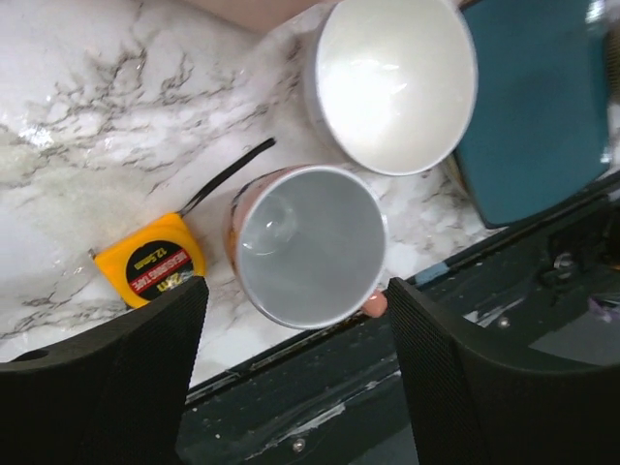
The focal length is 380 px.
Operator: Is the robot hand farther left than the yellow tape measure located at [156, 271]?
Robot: no
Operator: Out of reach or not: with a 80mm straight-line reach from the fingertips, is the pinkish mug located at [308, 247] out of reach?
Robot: yes
